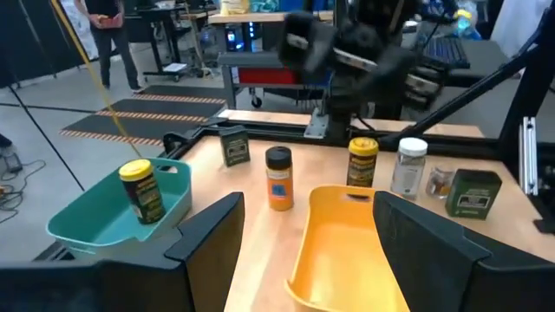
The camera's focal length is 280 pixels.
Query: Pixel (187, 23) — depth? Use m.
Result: 3.940 m
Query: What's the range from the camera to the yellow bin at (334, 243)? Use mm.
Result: 441 mm
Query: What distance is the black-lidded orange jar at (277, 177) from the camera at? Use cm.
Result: 48.2 cm
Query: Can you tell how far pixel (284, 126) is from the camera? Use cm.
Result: 77.5 cm
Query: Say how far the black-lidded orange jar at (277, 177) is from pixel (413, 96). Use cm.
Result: 25.5 cm
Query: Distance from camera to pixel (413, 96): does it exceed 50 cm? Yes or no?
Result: no
